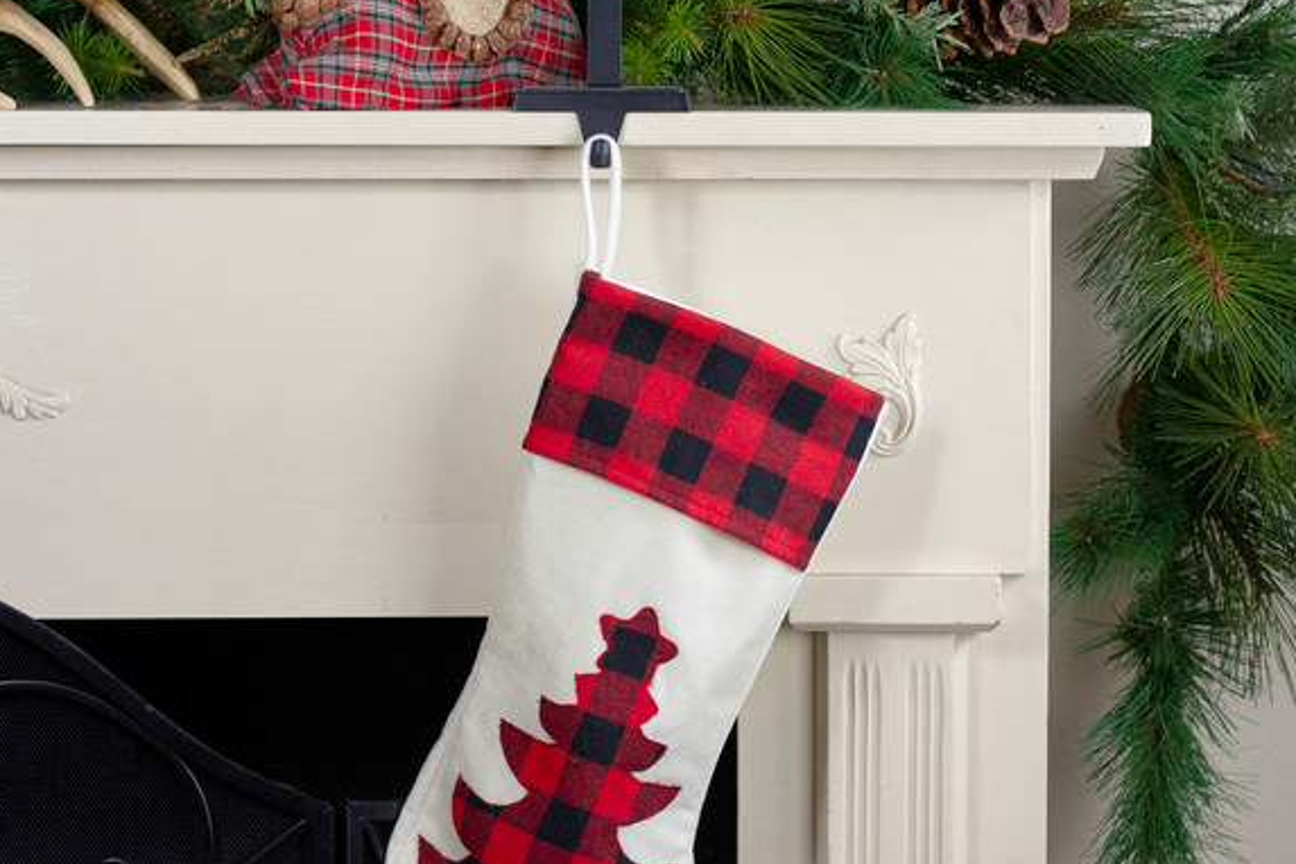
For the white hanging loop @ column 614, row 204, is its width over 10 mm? yes
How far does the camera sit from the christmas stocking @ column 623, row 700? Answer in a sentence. In this image, the depth of the christmas stocking @ column 623, row 700 is roughly 122.1 cm.
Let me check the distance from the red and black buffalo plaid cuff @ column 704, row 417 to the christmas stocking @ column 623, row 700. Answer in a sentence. The distance separating the red and black buffalo plaid cuff @ column 704, row 417 and the christmas stocking @ column 623, row 700 is roughly 16.0 cm.
